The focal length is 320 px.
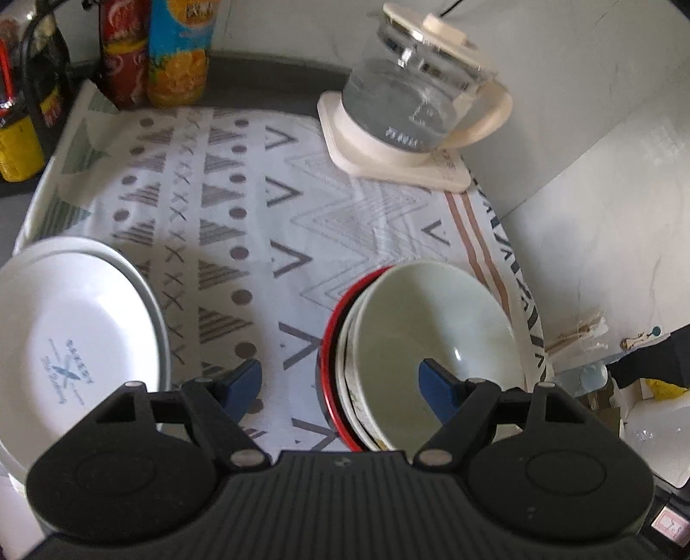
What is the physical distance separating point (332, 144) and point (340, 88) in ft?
0.466

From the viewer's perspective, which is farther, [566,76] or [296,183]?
[566,76]

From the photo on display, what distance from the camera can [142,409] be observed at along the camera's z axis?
7.4 centimetres

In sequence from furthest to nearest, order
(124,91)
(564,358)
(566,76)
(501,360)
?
(564,358)
(566,76)
(124,91)
(501,360)

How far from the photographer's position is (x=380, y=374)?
250mm

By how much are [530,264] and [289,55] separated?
0.933 m

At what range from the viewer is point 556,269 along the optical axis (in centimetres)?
84.4

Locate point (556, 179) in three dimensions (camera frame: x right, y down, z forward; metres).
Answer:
(0.666, -0.338, 0.798)

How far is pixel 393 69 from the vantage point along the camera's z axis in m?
0.271

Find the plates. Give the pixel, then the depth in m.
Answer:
(73, 336), 0.191 m

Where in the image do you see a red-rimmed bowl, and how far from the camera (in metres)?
[329,345], 0.198 metres

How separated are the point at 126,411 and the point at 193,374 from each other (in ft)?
0.522

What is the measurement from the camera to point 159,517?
0.038 m

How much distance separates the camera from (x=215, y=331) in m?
0.247

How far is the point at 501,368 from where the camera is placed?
0.234 m

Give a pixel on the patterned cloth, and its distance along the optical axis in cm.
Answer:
(242, 207), 30.2 cm

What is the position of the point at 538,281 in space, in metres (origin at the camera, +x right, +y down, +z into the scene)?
(0.641, -0.025, 0.913)

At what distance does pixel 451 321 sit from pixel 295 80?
38.2 centimetres

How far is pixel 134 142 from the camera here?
28.2 cm

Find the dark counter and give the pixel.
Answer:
(259, 82)

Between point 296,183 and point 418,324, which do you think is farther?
point 296,183
